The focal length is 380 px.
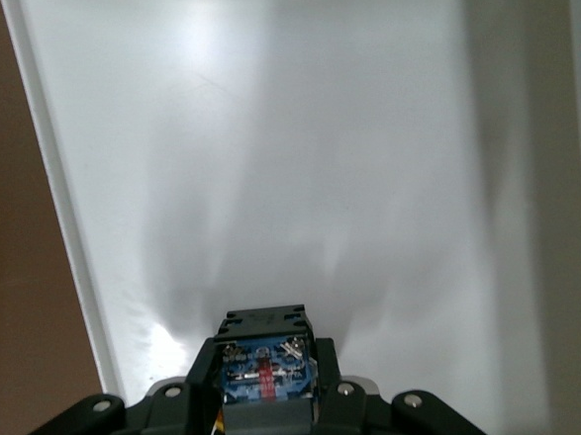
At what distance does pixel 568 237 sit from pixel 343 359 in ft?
0.38

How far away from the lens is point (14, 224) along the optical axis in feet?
0.56

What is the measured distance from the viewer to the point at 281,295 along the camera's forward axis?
0.17m

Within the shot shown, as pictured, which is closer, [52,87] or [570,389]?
[52,87]

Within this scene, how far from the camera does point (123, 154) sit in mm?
162

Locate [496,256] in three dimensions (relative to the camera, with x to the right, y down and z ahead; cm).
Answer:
(9.4, 1.8, 17.2)

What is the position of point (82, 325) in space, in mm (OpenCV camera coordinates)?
(-98, 51, 180)

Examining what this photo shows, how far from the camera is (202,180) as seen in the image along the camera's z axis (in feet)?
0.54

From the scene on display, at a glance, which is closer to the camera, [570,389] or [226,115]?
[226,115]

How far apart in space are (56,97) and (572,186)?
0.23 metres

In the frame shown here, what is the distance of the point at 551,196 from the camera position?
0.552ft

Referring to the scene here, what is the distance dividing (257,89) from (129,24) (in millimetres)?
58

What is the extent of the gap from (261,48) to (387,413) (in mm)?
141

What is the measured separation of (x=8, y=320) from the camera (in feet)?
0.59

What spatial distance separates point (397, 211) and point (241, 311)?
0.270 feet

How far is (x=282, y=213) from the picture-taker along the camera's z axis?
0.17m

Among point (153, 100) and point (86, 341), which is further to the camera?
point (86, 341)

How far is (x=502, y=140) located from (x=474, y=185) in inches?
0.88

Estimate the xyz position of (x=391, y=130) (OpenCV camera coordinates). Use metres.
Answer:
(0.043, -0.037, 0.163)

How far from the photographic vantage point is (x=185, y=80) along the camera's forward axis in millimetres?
158

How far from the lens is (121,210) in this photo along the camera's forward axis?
0.544 feet
